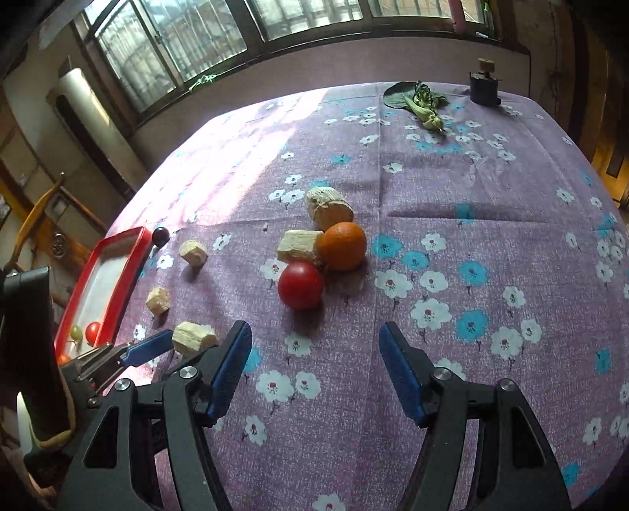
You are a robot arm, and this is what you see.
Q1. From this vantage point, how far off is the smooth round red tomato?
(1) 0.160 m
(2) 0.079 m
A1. (1) 0.160 m

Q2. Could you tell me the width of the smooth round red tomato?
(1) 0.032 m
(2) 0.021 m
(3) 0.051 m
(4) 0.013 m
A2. (1) 0.032 m

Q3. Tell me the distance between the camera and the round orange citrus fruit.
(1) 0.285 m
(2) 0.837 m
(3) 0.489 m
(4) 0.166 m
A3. (4) 0.166 m

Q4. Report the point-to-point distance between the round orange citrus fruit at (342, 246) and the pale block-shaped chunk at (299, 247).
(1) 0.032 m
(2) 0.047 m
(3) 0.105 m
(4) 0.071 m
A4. (1) 0.032 m

